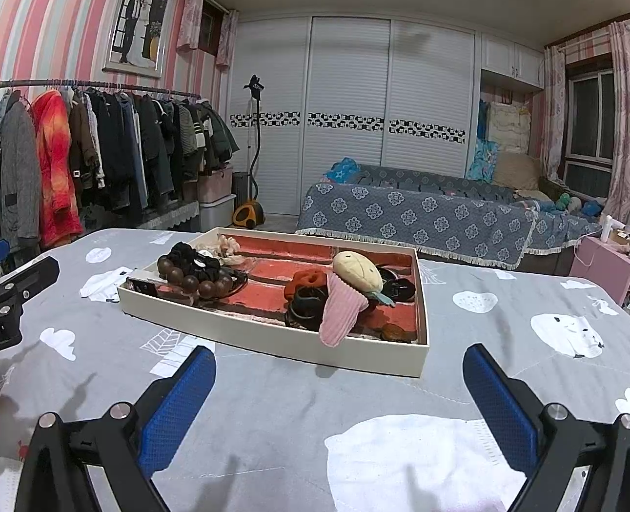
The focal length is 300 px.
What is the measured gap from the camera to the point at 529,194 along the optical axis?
2.624 m

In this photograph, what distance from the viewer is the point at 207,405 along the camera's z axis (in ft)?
0.641

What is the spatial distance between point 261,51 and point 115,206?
106.31 inches

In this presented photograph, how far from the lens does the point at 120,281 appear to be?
1.167 ft

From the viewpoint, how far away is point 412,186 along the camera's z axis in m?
2.798

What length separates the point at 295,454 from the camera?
0.528 ft

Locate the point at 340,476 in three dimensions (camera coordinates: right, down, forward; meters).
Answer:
(0.013, 0.132, 0.144)

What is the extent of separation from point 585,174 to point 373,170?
2.360 metres

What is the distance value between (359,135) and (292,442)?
3450 millimetres

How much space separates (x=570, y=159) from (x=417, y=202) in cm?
263.7

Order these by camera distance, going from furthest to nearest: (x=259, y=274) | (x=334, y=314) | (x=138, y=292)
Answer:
(x=259, y=274)
(x=138, y=292)
(x=334, y=314)

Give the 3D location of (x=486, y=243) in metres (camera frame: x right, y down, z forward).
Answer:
(0.911, -0.071, 1.425)

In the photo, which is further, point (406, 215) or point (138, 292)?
point (406, 215)

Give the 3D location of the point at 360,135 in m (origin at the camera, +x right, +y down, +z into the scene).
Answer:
(0.503, -1.379, 3.236)

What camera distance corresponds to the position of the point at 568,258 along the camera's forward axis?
1.345 metres

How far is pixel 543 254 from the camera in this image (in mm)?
1370

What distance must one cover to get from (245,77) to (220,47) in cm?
53.1

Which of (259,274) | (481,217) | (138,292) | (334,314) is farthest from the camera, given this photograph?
(481,217)

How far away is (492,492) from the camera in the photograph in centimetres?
11.6

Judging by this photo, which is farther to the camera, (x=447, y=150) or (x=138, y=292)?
(x=447, y=150)

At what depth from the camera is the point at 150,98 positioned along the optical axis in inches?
62.20

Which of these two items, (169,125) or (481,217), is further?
(169,125)

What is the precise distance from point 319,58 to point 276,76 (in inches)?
21.88
